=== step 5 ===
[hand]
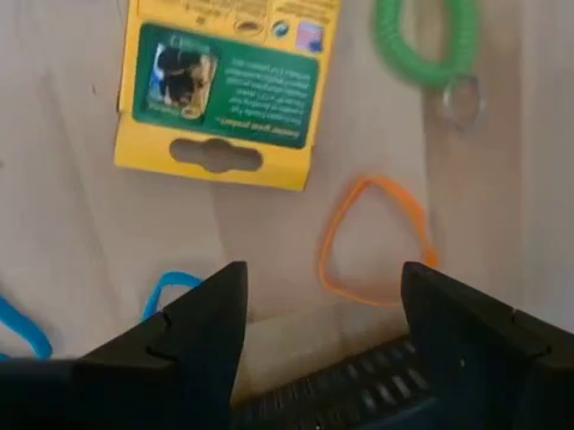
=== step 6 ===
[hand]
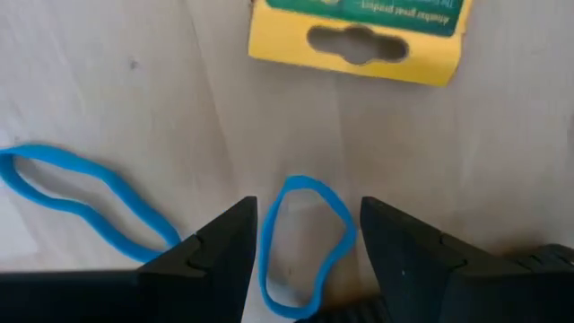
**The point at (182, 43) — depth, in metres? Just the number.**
0.104

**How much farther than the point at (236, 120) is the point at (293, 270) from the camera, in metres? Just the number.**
0.022

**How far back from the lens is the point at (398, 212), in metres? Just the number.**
0.091

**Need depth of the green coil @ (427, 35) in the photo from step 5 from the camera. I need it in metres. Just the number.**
0.155

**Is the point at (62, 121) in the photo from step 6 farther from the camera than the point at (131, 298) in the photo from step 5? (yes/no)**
no

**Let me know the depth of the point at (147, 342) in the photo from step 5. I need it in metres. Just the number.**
0.062

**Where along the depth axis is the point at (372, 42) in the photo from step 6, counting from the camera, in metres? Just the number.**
0.095

